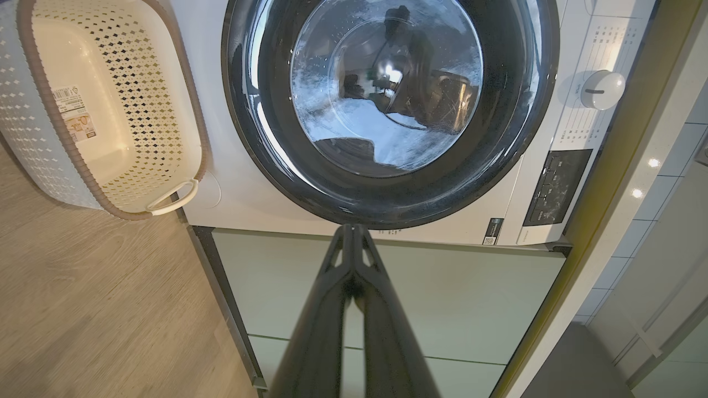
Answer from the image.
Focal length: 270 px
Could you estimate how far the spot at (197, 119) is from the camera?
Estimated at 49.5 cm.
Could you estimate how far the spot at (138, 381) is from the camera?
Estimated at 54.2 cm.
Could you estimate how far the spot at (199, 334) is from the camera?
Estimated at 74.2 cm.
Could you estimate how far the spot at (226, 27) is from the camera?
Estimated at 39.0 cm.
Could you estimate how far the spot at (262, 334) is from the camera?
Estimated at 83.2 cm.
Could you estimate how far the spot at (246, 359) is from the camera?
Estimated at 99.5 cm.
